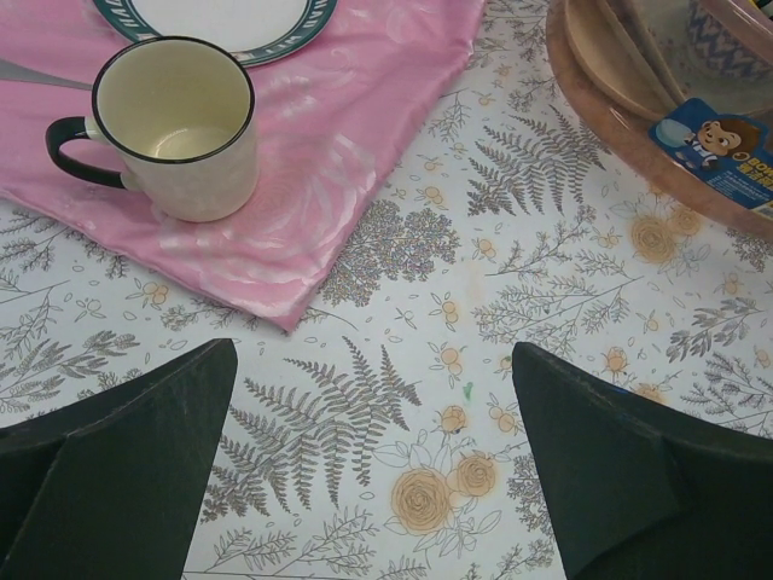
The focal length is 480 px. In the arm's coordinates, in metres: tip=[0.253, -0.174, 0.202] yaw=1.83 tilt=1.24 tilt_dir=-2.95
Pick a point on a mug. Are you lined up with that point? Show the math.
Mug: at (173, 97)
Going straight down, the gripper lands at: (325, 413)
Offset right in the image ≈ -0.116 m
Offset up in the image ≈ 0.196 m
Image right, in the arm's axes = (cos(yaw), sin(yaw)) = (cos(1.83), sin(1.83)) = (-0.256, 0.967)
Image up, in the arm's axes = (-sin(yaw), cos(yaw)) = (-0.967, -0.256)
Move = offset right × image right + offset up × image up = -0.116 × (-0.256, 0.967) + 0.196 × (-0.967, -0.256) = (-0.160, -0.162) m
Target = tip + move = (0.253, -0.174) + (-0.160, -0.162) = (0.093, -0.336) m
Distance to move = √((-0.160)² + (-0.162)²) = 0.228 m
Lined up (within 0.02 m)? 0.228 ≥ 0.02, so no
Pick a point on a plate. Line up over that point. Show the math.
Plate: at (259, 30)
Going straight down, the gripper lands at: (325, 413)
Offset right in the image ≈ -0.071 m
Offset up in the image ≈ 0.304 m
Image right, in the arm's axes = (cos(yaw), sin(yaw)) = (cos(1.83), sin(1.83)) = (-0.256, 0.967)
Image up, in the arm's axes = (-sin(yaw), cos(yaw)) = (-0.967, -0.256)
Move = offset right × image right + offset up × image up = -0.071 × (-0.256, 0.967) + 0.304 × (-0.967, -0.256) = (-0.276, -0.146) m
Target = tip + move = (0.253, -0.174) + (-0.276, -0.146) = (-0.023, -0.320) m
Distance to move = √((-0.276)² + (-0.146)²) = 0.312 m
Lined up to begin with (within 0.02 m)? 0.312 ≥ 0.02, so no
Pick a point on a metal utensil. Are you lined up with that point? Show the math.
Metal utensil: at (36, 77)
Going straight down, the gripper lands at: (325, 413)
Offset right in the image ≈ -0.230 m
Offset up in the image ≈ 0.239 m
Image right, in the arm's axes = (cos(yaw), sin(yaw)) = (cos(1.83), sin(1.83)) = (-0.256, 0.967)
Image up, in the arm's axes = (-sin(yaw), cos(yaw)) = (-0.967, -0.256)
Move = offset right × image right + offset up × image up = -0.230 × (-0.256, 0.967) + 0.239 × (-0.967, -0.256) = (-0.172, -0.284) m
Target = tip + move = (0.253, -0.174) + (-0.172, -0.284) = (0.081, -0.458) m
Distance to move = √((-0.172)² + (-0.284)²) = 0.332 m
Lined up (within 0.02 m)? 0.332 ≥ 0.02, so no
